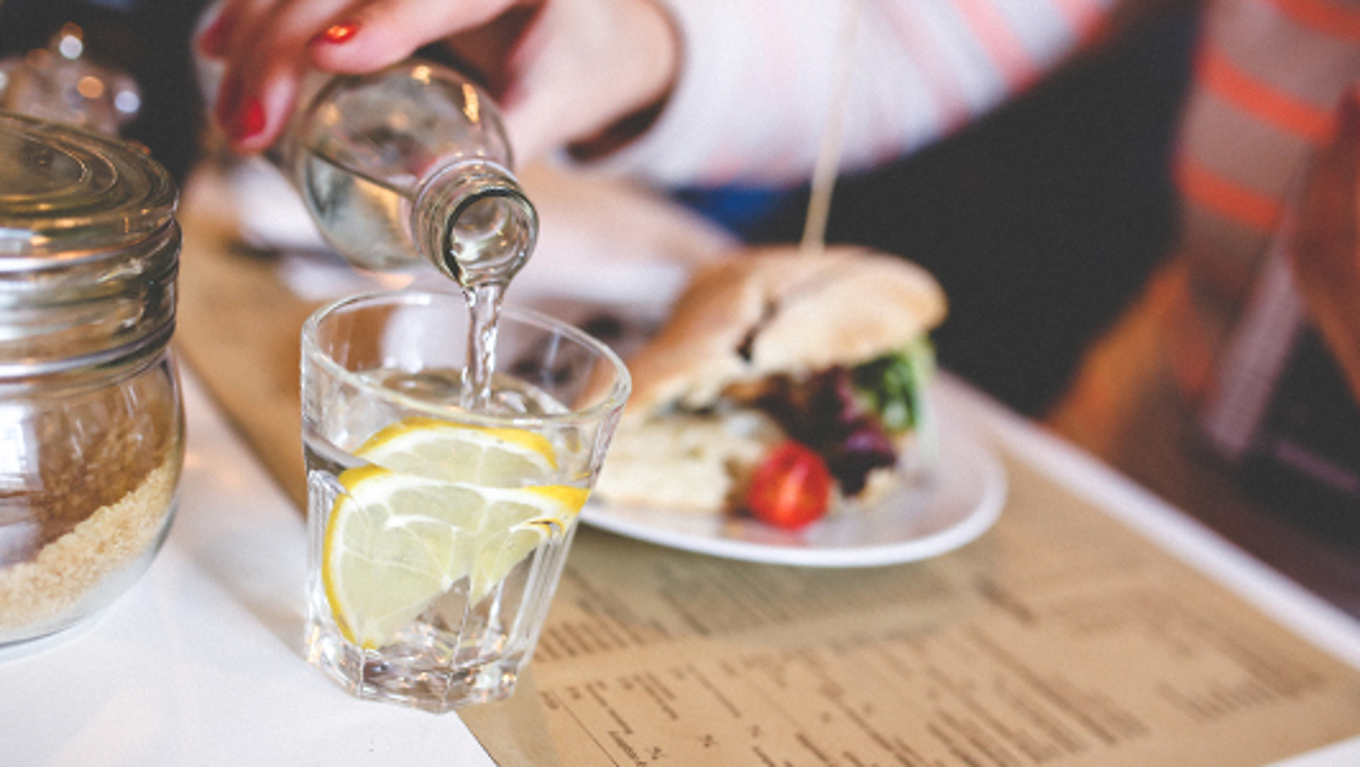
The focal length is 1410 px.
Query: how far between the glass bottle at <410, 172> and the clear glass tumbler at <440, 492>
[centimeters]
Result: 9.7 cm
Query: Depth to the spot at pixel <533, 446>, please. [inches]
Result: 12.4 in
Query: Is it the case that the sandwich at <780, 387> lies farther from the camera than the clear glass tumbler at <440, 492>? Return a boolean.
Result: True
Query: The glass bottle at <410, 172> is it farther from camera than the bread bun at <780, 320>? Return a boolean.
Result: False
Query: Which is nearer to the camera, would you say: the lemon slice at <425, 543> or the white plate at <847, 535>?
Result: The lemon slice
